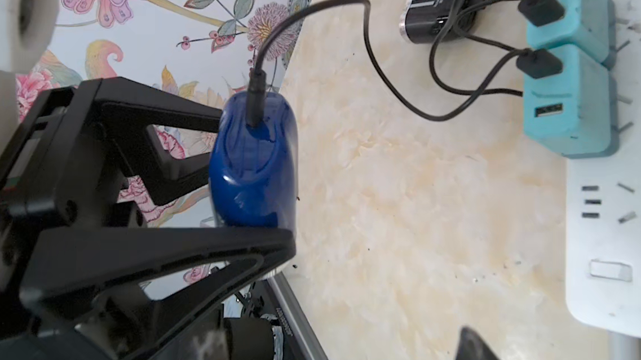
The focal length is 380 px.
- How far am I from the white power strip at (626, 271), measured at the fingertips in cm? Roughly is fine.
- 15 centimeters
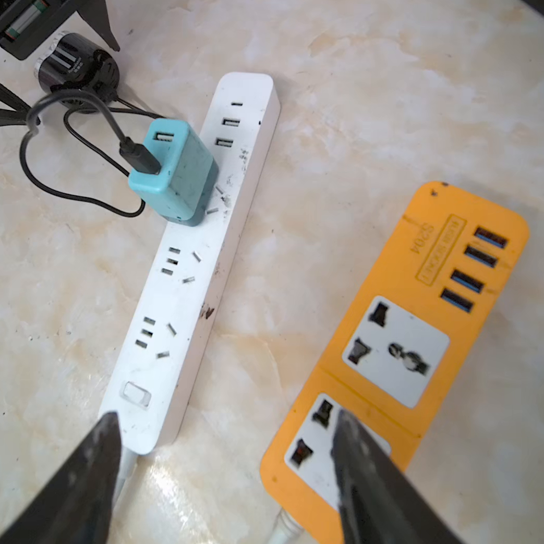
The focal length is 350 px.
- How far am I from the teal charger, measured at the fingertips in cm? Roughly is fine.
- 11 centimeters
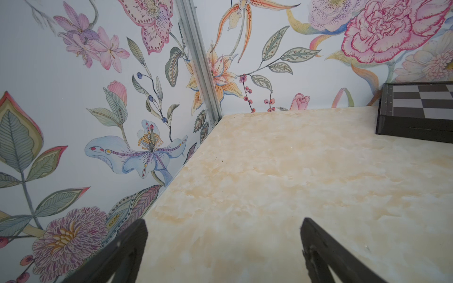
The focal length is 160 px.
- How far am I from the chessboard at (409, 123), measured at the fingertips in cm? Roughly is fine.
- 36 centimeters
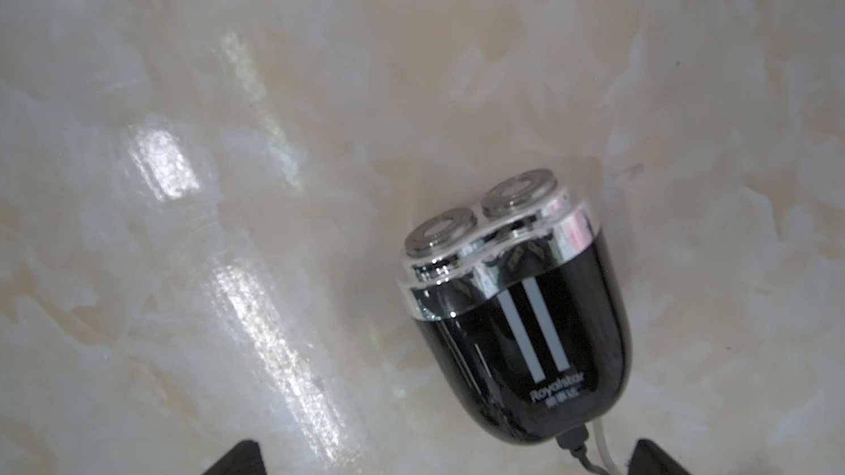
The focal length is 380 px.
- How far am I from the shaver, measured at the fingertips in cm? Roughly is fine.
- 5 centimeters
